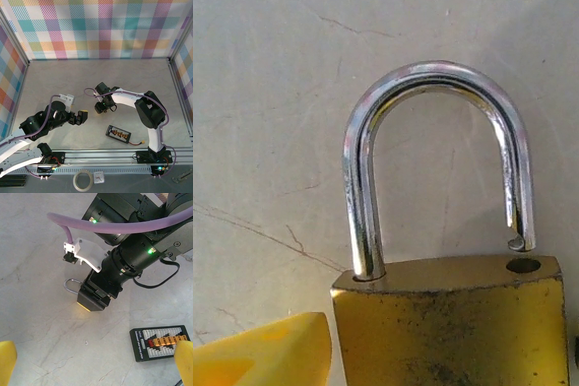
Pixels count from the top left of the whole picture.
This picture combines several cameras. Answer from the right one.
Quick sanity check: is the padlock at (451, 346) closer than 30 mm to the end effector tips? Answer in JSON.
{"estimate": true}
